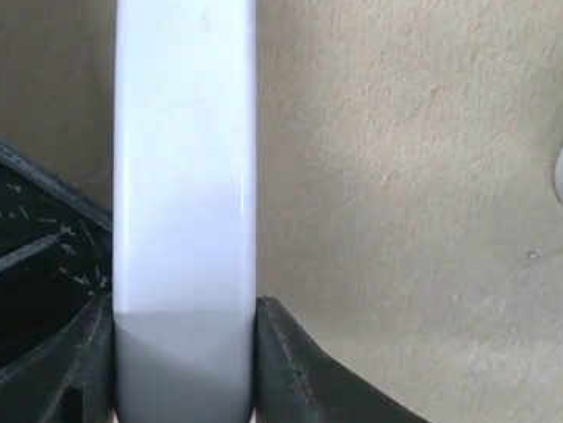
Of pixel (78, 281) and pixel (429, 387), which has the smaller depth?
pixel (78, 281)
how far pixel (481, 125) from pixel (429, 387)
about 7cm
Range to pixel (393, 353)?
about 19cm
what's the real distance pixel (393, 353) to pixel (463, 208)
about 4cm
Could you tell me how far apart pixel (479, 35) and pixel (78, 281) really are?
about 11cm
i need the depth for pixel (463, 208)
about 19cm
